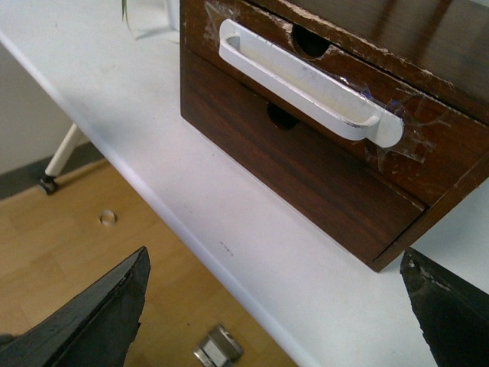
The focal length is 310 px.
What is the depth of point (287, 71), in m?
0.280
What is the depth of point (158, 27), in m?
0.664
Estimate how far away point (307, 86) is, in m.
0.271
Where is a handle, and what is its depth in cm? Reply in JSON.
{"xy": [306, 84], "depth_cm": 27.1}
